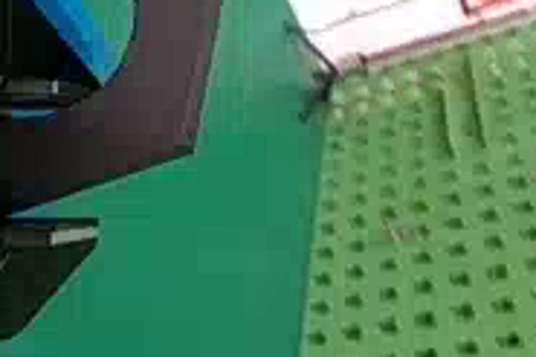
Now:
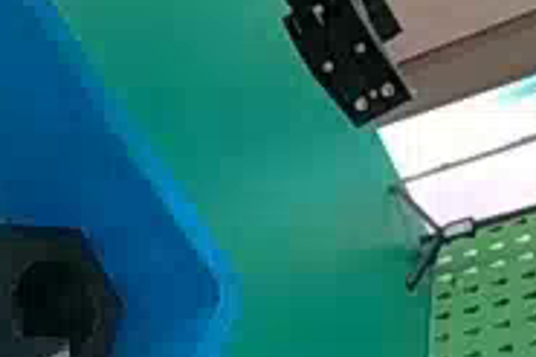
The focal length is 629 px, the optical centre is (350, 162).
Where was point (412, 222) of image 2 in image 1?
[307, 59]
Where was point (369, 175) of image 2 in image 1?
[264, 13]
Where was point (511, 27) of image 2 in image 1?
out of view
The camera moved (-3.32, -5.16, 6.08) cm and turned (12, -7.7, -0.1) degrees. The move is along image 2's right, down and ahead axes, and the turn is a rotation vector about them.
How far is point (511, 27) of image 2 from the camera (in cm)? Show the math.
Match in image 1: out of view, so can't triangulate
Depth ≈ 253.9 cm
